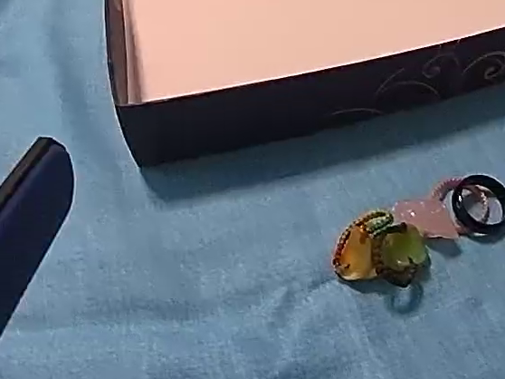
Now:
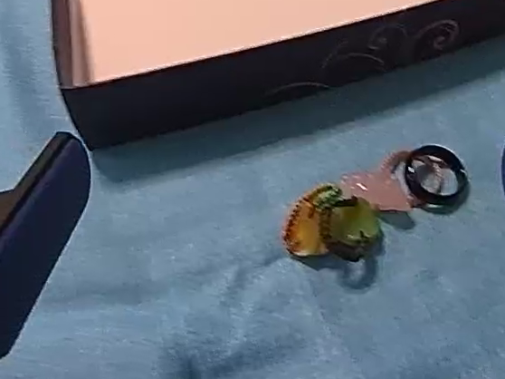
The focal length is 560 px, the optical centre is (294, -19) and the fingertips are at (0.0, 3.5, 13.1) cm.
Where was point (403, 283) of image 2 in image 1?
[448, 309]
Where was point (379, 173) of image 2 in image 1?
[429, 200]
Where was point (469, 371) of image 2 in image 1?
out of view
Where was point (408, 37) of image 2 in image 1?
[461, 67]
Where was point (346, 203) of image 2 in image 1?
[396, 229]
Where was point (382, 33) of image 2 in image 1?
[436, 62]
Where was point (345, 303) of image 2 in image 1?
[391, 327]
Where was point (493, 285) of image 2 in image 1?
out of view
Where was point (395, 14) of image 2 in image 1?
[448, 44]
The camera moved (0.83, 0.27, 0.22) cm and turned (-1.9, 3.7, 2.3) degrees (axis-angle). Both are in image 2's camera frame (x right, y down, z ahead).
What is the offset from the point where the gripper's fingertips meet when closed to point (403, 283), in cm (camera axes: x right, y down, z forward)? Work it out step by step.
In image 1: (448, 309)
Lens distortion: too large to triangulate
Estimated depth ≈ 14.6 cm
Right of the camera ≈ 3.2 cm
Down from the camera ≈ 8.9 cm
From the fingertips = (right, down, depth) − fingertips = (3.2, 8.9, 14.6) − (0.0, 3.5, 13.1) = (3.2, 5.4, 1.5) cm
Between the fingers? no
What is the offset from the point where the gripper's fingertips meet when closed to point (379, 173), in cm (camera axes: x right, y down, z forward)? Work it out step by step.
In image 1: (429, 200)
Lens distortion: too large to triangulate
Estimated depth ≈ 17.1 cm
Right of the camera ≈ 2.8 cm
Down from the camera ≈ 6.1 cm
From the fingertips = (right, down, depth) − fingertips = (2.8, 6.1, 17.1) − (0.0, 3.5, 13.1) = (2.8, 2.6, 4.0) cm
Between the fingers? no
